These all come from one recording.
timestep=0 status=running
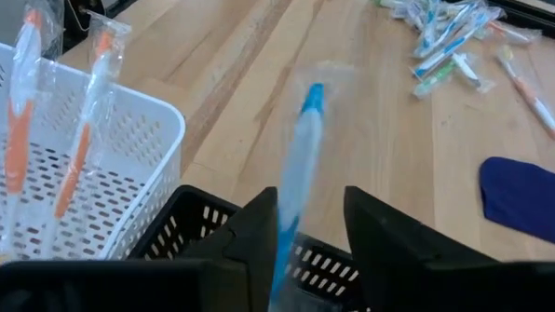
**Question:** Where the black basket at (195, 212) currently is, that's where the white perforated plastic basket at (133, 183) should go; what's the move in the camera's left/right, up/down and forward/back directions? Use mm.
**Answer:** Right: 64 mm, down: 14 mm, back: 41 mm

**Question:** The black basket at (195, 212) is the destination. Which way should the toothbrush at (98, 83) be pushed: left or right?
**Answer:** Right

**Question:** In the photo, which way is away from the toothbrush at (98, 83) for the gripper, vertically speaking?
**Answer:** Down

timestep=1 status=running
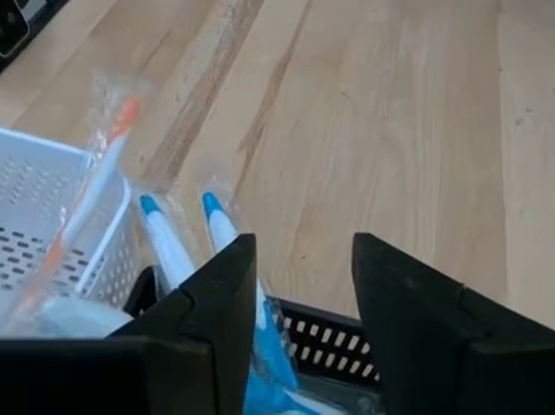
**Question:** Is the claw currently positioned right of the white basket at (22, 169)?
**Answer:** Yes

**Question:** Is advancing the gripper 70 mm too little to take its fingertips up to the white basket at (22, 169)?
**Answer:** Yes

